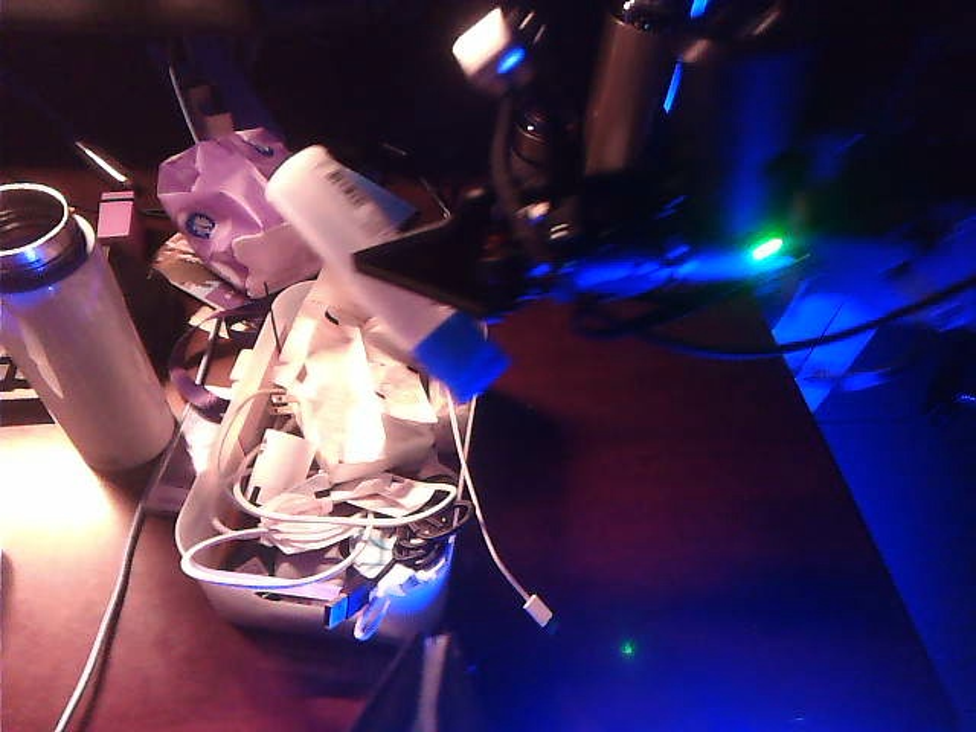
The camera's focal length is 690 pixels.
* **TCP to the tall metallic flask at (69, 334) along tool axis:** 275 millimeters.
* **the tall metallic flask at (69, 334) horizontal side vs hand:** Left.
